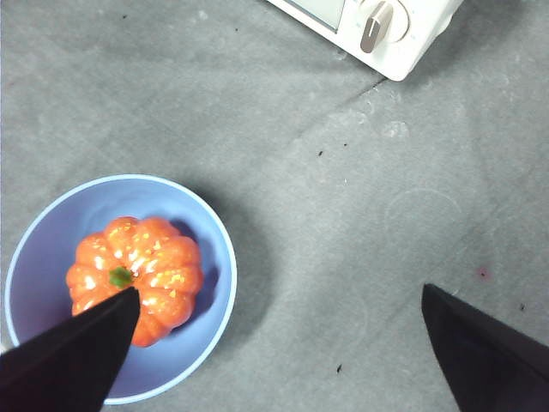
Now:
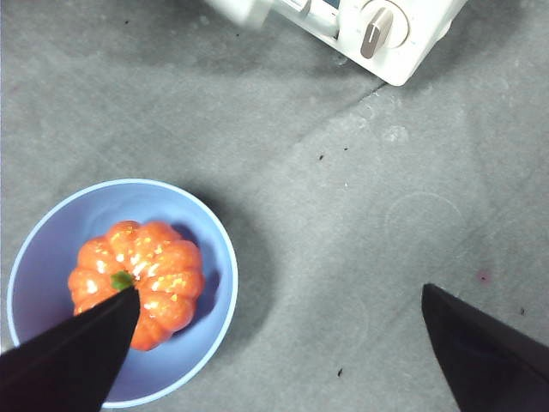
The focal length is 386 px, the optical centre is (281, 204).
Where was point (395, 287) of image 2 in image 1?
[394, 284]
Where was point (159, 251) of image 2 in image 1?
[157, 247]
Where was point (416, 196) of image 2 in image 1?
[416, 192]
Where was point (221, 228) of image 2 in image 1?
[220, 224]
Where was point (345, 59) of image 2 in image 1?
[345, 54]
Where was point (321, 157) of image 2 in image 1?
[320, 153]
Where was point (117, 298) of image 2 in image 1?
on the gripper
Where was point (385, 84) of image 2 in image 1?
[385, 79]
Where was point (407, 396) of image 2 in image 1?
[406, 392]
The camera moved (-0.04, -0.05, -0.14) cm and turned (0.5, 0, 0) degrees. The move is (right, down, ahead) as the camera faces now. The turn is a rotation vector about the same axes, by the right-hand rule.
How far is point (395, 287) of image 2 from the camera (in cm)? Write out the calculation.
Match in image 1: (394, 284)
Lens distortion: small
Corrected for the turn = (394, 284) rotated by (-0.5, 0, 0) degrees = (394, 288)
Parallax in x = 394 - 395 = -1 px, too small to triangulate
Estimated depth ≈ 29.6 cm
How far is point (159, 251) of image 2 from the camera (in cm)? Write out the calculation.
Match in image 1: (157, 247)
Lens distortion: small
Corrected for the turn = (157, 247) rotated by (-0.5, 0, 0) degrees = (157, 250)
Parallax in x = 157 - 159 = -2 px, too small to triangulate
Estimated depth ≈ 24.0 cm
